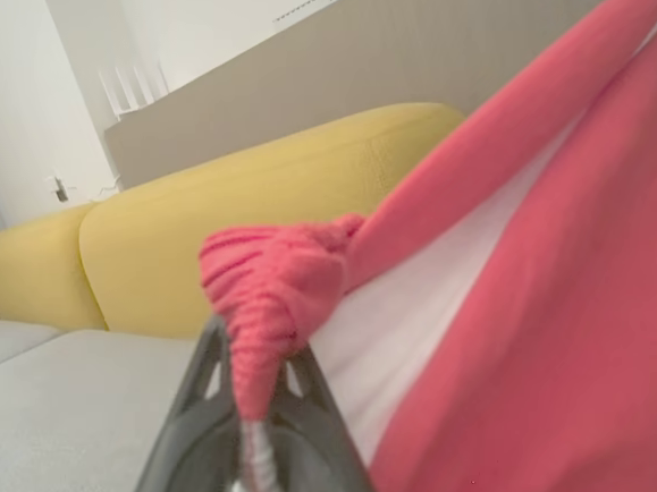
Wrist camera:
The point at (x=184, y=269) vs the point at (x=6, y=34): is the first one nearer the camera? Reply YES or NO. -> YES
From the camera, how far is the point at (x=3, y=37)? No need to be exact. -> 199 centimetres, roughly.
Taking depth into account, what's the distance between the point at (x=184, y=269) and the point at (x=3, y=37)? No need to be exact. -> I'd say 151 centimetres.
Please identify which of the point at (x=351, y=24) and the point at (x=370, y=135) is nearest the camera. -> The point at (x=370, y=135) sits closer.
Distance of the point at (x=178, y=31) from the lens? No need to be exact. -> Approximately 176 centimetres.
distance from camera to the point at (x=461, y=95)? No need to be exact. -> Roughly 99 centimetres.
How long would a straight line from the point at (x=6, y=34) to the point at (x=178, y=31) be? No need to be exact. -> Estimated: 76 centimetres.
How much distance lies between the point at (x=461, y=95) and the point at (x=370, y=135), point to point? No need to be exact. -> roughly 26 centimetres
